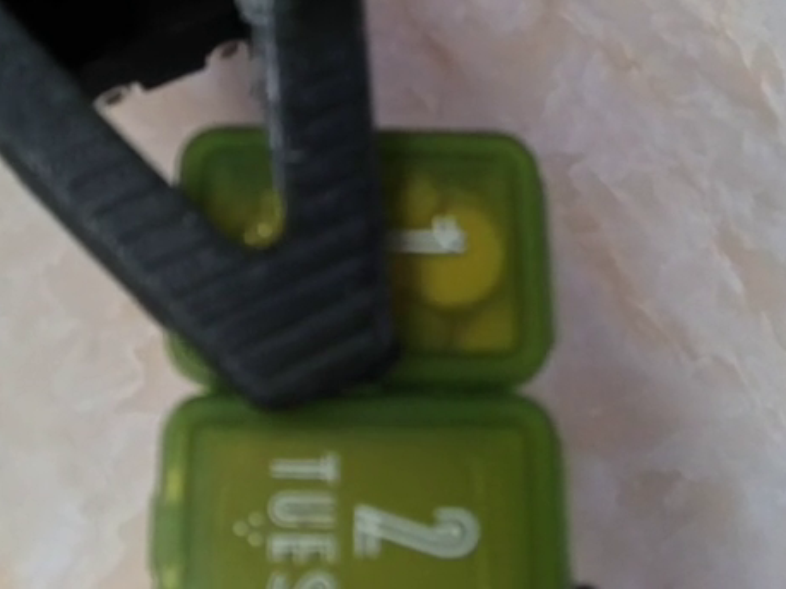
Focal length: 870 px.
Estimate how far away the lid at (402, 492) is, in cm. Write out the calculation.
Actual span ≈ 3.9 cm
Edges: (158, 492), (562, 492)
Span in pixels = 562 - 158 = 404 px
Depth = focal length × actual span / span in pixels = 870 × 3.9 / 404 = 8.4 cm
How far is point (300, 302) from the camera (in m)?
0.080
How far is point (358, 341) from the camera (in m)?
0.080
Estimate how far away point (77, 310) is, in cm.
22.7
